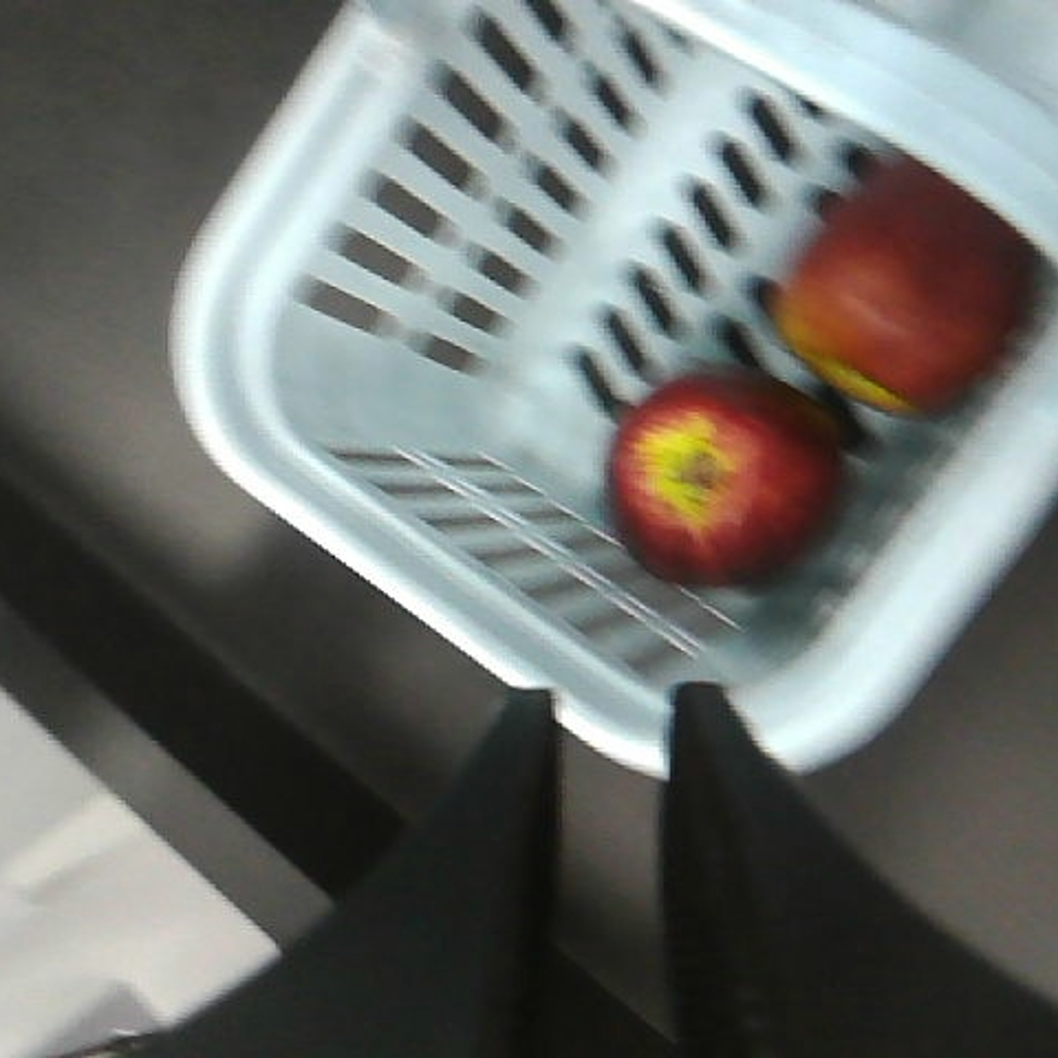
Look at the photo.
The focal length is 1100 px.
Input: I want to know how far the basket is from the camera.
Output: 344 mm, roughly.
Input: Next, the distance between the red apple at [726, 463] and the basket at [505, 210].
Output: I get 109 mm.
Input: How wide do my fingers need to spread to hold the red apple at [726, 463]?
Output: Around 68 mm across.
